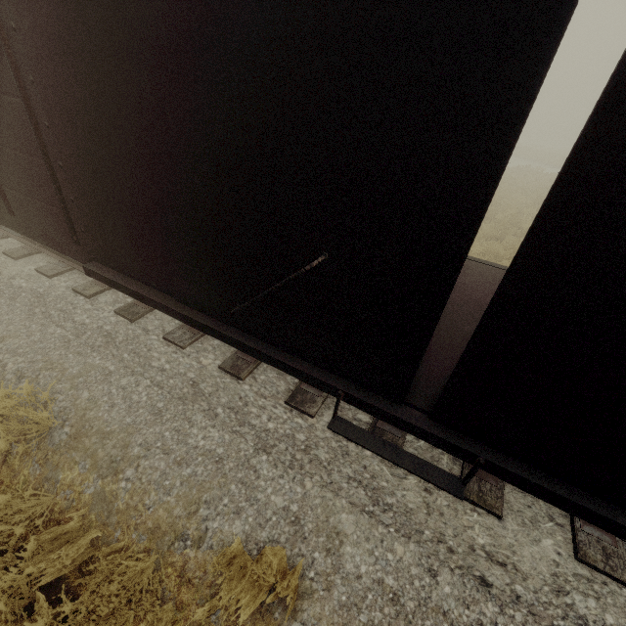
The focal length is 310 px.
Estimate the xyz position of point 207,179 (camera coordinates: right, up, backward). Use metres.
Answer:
(-0.76, 0.96, -2.26)

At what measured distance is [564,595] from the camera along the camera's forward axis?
8.69 feet

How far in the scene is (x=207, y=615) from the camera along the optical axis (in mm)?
2471

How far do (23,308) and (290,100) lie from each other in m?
5.60

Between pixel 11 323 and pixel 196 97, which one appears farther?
pixel 11 323

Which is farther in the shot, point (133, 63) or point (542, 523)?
point (542, 523)

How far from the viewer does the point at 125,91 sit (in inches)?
88.9

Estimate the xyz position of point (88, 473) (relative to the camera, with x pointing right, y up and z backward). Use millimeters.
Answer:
(-2321, -1664, -3236)

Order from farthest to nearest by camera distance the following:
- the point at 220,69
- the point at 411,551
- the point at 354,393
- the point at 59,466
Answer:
the point at 59,466, the point at 411,551, the point at 354,393, the point at 220,69

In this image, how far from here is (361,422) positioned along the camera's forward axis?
3.75m

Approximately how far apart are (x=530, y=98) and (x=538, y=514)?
3.67 metres

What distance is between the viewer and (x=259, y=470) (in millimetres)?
3314

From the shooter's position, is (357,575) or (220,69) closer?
(220,69)

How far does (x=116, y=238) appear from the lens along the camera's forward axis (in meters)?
3.21

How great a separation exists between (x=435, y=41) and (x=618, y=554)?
170 inches

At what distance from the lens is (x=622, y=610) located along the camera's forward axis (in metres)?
2.58

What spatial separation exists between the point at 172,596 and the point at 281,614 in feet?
3.15

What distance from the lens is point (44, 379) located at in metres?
3.96

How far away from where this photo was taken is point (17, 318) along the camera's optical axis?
15.6 feet

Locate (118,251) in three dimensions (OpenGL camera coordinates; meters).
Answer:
(-2.06, 0.65, -3.32)

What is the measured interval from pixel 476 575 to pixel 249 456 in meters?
2.36

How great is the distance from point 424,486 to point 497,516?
0.69 m

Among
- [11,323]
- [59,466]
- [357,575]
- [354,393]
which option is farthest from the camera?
[11,323]
